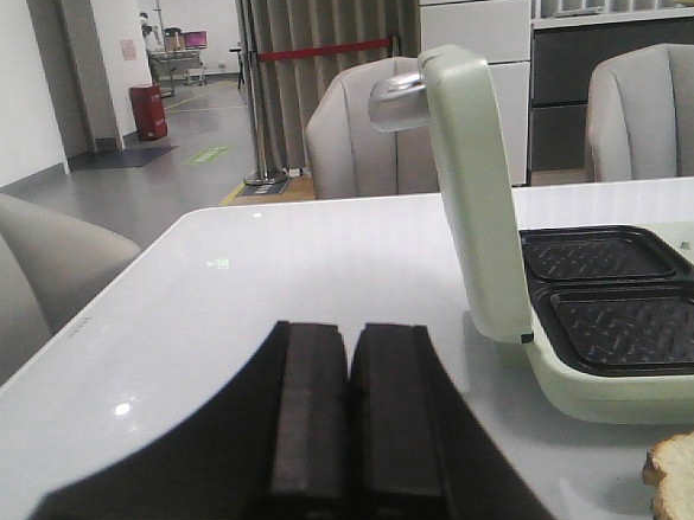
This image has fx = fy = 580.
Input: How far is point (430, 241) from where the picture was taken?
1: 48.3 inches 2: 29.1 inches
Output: 2
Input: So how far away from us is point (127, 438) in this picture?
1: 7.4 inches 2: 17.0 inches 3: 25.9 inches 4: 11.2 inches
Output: 2
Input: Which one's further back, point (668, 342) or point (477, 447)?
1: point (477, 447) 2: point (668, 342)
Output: 2
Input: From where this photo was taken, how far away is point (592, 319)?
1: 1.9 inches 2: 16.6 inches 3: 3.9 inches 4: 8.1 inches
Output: 2
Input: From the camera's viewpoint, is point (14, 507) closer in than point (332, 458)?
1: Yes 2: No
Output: 2
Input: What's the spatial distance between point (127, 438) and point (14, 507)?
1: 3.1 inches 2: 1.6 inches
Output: 1
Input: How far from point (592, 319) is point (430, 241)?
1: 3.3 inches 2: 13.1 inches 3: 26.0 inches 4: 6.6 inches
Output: 2
